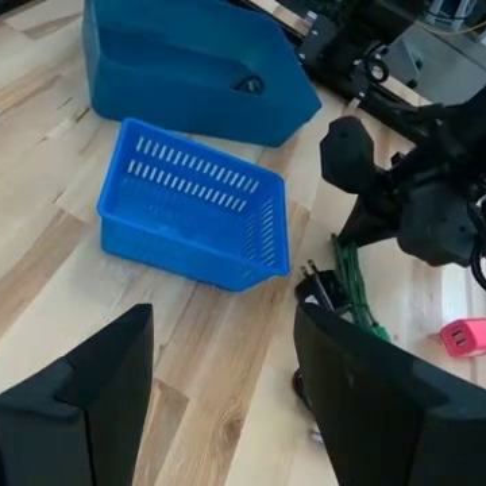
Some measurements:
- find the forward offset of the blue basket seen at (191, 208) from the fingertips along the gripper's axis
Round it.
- 31 centimeters
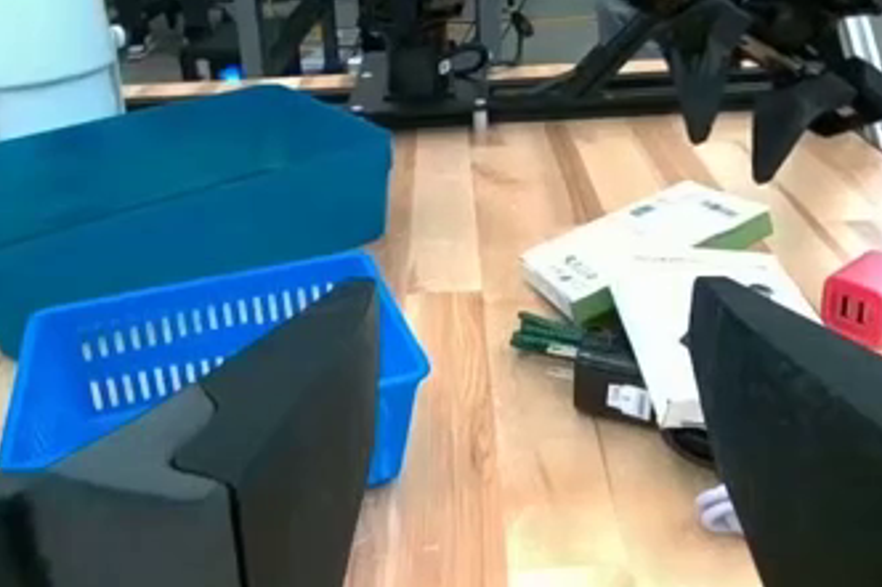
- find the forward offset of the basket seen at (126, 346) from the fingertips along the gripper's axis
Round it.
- 24 centimeters
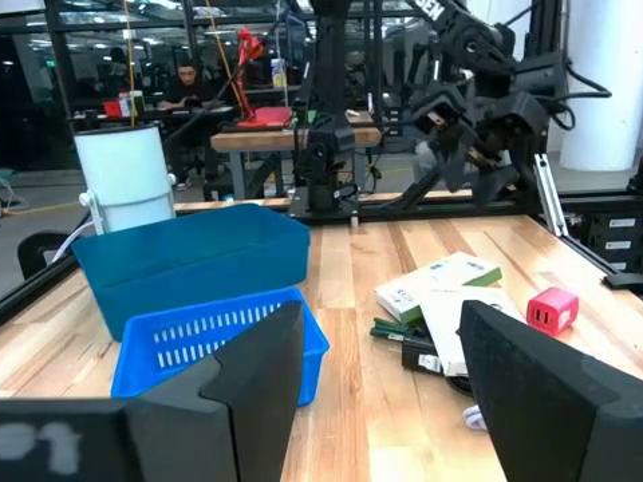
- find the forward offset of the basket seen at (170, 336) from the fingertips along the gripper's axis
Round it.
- 24 centimeters
